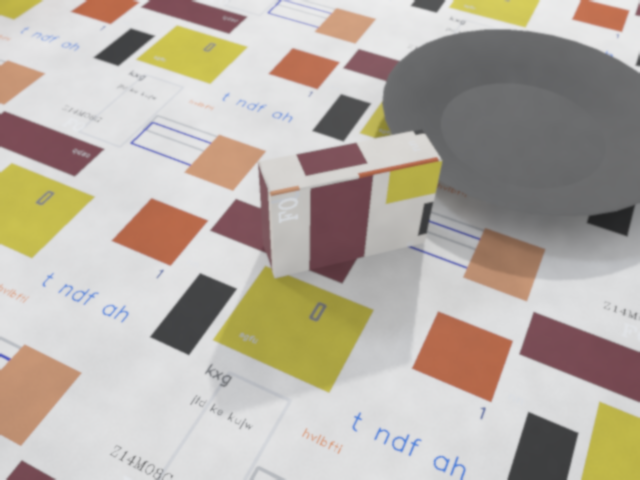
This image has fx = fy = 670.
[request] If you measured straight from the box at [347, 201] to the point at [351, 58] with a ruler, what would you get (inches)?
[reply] 8.0 inches
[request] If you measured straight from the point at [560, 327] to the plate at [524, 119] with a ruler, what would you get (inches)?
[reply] 6.5 inches
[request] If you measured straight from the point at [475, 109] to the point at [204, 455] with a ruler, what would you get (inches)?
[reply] 11.4 inches
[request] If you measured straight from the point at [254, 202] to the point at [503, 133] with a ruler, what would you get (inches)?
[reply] 6.7 inches
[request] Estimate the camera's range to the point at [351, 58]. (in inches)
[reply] 19.6 inches
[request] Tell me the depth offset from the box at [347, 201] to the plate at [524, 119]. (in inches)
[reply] 4.6 inches
